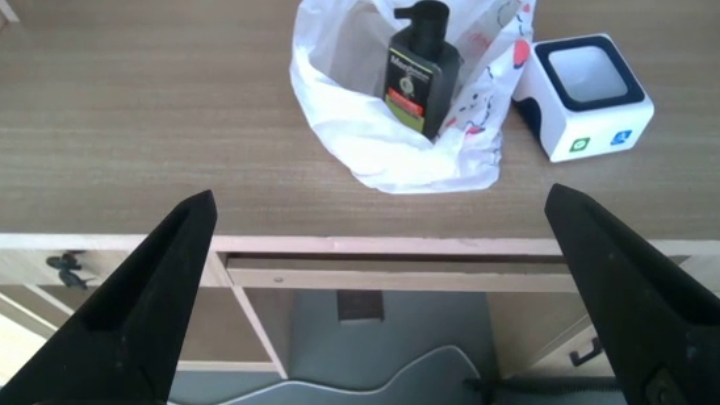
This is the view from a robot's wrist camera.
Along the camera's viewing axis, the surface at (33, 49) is 20.2 inches out.
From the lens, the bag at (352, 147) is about 15.2 inches away.
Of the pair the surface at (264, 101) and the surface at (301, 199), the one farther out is the surface at (264, 101).
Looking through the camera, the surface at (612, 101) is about 16.3 inches away.
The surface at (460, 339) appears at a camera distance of 40.3 inches.
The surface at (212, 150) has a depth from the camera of 16.9 inches.
